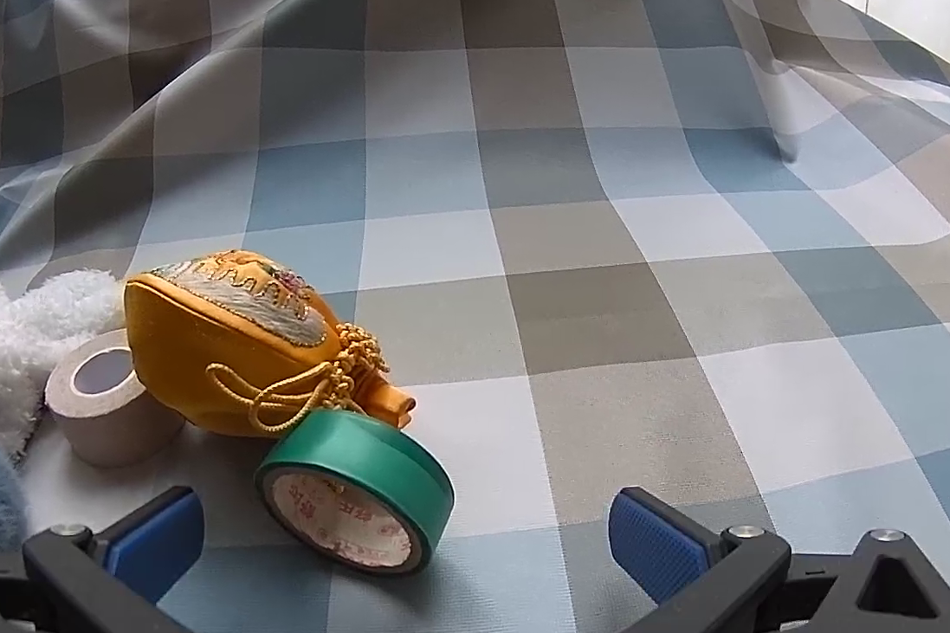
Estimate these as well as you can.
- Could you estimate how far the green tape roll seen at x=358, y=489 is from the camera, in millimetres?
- 137 millimetres
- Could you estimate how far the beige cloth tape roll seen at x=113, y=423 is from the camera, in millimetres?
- 191 millimetres
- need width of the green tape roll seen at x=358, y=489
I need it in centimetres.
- 4.3 centimetres
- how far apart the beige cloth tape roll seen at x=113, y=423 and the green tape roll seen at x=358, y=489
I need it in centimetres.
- 10.0 centimetres
